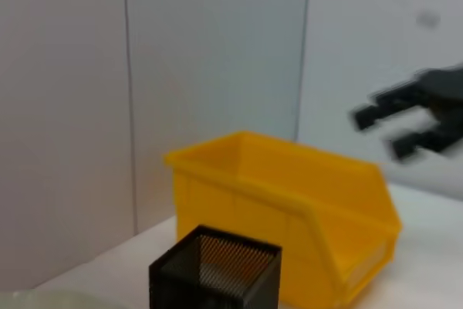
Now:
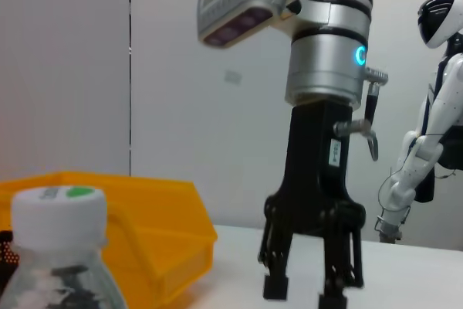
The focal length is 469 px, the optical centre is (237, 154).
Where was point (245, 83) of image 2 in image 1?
[444, 27]
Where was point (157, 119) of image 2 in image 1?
[333, 63]
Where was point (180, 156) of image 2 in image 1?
[355, 105]
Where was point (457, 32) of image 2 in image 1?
out of view
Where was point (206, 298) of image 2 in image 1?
[383, 288]
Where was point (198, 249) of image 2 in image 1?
[382, 243]
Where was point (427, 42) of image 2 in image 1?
out of view
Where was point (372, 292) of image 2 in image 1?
out of view
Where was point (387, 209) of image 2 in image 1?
out of view
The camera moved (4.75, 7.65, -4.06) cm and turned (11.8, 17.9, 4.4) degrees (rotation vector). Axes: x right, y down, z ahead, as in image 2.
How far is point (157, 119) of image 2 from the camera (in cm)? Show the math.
Match in image 1: (333, 63)
Lens distortion: small
With the camera's turn undone = (333, 63) rotated by (-11.8, -17.9, -4.4) degrees = (181, 161)
Disparity in y = 161 - 119 = 42 px
Pixels from centre = 161 - 154 = 7 px
Depth = (focal length * move down - pixels from centre * move ahead) / disparity = (469 * 7.65 - 7 * (-4.06)) / 42 = (3587.85 - (-28.42)) / 42 = 3616.27 / 42 = 86.1 cm
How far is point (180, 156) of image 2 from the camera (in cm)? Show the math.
Match in image 1: (355, 105)
Lens distortion: small
With the camera's turn undone = (355, 105) rotated by (-11.8, -17.9, -4.4) degrees = (205, 200)
Disparity in y = 200 - 156 = 44 px
Pixels from centre = 200 - 154 = 46 px
Depth = (focal length * move down - pixels from centre * move ahead) / disparity = (469 * 7.65 - 46 * (-4.06)) / 44 = (3587.85 - (-186.76)) / 44 = 3774.61 / 44 = 85.8 cm
